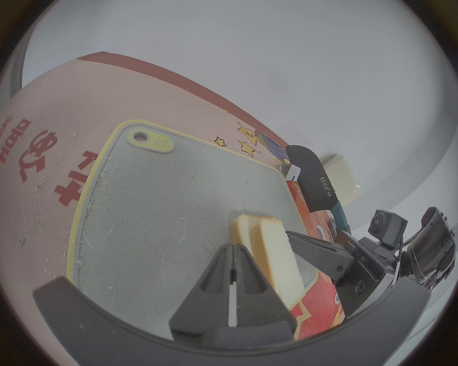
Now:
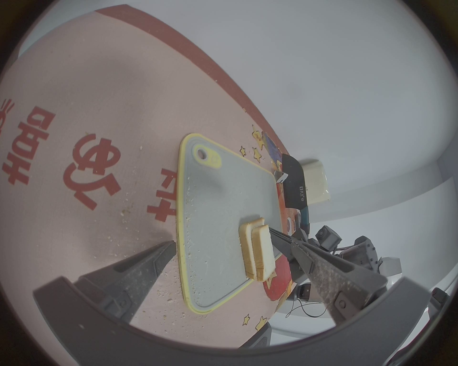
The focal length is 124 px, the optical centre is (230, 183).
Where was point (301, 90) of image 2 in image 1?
[284, 77]
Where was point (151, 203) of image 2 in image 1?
[61, 183]
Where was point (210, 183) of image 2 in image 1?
[146, 167]
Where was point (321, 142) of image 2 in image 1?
[332, 130]
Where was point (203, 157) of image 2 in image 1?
[142, 140]
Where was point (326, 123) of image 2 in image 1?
[328, 105]
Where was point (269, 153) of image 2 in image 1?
[269, 149]
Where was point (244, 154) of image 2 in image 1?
[223, 145]
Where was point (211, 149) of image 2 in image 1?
[158, 133]
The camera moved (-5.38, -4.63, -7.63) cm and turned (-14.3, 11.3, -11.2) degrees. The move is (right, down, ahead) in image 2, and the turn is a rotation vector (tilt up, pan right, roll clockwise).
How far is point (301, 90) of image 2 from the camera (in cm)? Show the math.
In image 1: (284, 77)
Lens distortion: too large to triangulate
Estimated depth ≈ 30.6 cm
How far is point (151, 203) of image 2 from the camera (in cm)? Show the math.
In image 1: (61, 183)
Lens distortion: too large to triangulate
Estimated depth ≈ 8.9 cm
